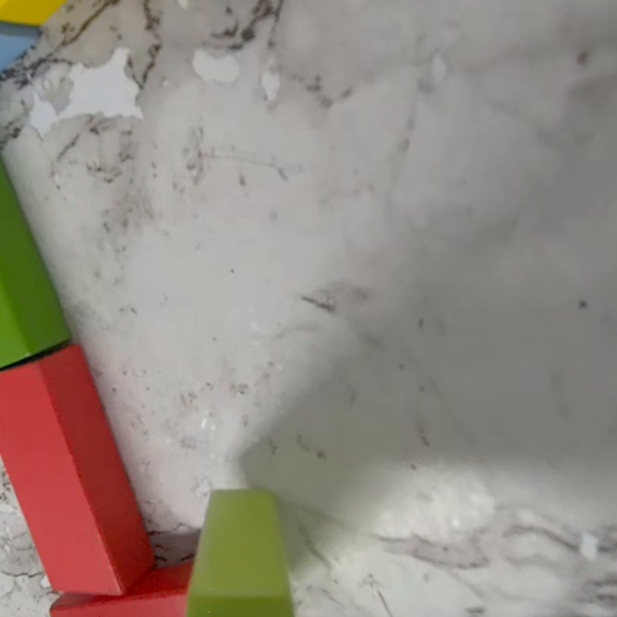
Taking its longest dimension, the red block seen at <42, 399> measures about 60 millimeters.
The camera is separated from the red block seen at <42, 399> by 152 millimeters.
